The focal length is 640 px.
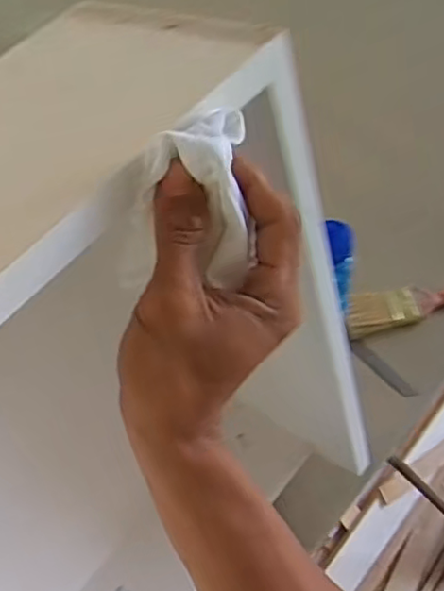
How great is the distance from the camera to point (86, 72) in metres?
0.371

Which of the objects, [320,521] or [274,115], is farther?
[320,521]

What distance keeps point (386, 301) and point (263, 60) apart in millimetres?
500

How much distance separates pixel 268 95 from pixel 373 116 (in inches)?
44.02

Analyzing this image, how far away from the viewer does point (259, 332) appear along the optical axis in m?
0.295

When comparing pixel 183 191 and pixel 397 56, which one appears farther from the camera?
pixel 397 56

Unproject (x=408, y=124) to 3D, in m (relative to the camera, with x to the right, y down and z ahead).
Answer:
(0.374, -0.337, 1.315)

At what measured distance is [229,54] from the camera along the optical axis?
34.7cm

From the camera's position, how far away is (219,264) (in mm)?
311

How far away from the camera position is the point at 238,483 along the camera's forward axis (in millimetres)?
312

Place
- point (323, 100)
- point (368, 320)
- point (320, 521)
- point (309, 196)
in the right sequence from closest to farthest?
point (309, 196), point (320, 521), point (368, 320), point (323, 100)

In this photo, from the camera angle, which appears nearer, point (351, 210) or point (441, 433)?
point (441, 433)

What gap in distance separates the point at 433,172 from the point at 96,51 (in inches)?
40.83

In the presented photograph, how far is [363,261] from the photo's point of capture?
5.147ft

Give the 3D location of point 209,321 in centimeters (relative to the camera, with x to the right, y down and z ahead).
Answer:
(-0.5, 1.2, 29.0)

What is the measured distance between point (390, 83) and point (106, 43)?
1.079m

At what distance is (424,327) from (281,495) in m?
0.280

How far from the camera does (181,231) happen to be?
29.7cm

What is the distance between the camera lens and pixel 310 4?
1.462 metres

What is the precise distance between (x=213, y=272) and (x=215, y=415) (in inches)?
2.70

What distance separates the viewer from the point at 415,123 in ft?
4.273

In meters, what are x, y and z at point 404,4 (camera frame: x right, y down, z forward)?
(0.356, -0.555, 1.303)

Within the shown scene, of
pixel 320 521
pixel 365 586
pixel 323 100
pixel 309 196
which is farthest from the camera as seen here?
pixel 323 100
